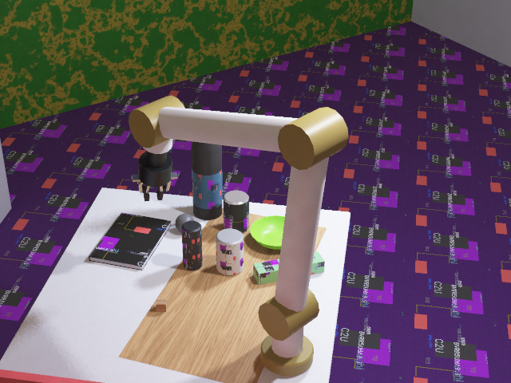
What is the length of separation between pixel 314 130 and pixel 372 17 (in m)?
4.607

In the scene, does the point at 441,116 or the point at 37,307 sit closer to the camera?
the point at 37,307

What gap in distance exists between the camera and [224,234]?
235.0 centimetres

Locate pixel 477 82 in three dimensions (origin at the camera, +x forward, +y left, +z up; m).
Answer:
(5.481, -1.389, 0.681)

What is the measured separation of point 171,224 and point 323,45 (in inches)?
141.90

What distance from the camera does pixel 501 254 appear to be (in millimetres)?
3951

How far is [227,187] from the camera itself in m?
4.397

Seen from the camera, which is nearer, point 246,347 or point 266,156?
point 246,347

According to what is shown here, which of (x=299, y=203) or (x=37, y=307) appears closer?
(x=299, y=203)

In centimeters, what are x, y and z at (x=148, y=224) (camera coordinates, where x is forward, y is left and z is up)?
(255.7, 31.3, -9.7)

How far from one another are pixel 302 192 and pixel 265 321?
38.6cm

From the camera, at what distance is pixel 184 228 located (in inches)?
91.78

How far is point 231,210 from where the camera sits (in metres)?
2.496

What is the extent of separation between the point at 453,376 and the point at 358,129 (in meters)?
1.953

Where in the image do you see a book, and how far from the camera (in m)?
(130, 241), 2.485 m

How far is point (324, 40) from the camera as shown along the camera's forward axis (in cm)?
596.0

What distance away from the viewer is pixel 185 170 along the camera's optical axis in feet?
14.884

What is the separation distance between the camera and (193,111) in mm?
1972
